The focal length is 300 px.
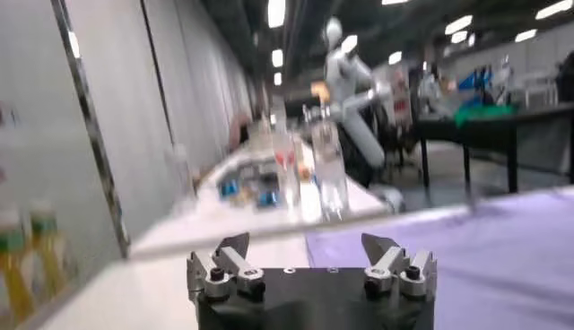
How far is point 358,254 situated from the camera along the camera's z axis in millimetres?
400

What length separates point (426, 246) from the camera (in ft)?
1.271

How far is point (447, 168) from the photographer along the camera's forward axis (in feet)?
8.775

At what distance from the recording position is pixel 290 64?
418.3 cm

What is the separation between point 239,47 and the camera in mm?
4155

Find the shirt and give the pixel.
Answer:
(466, 242)
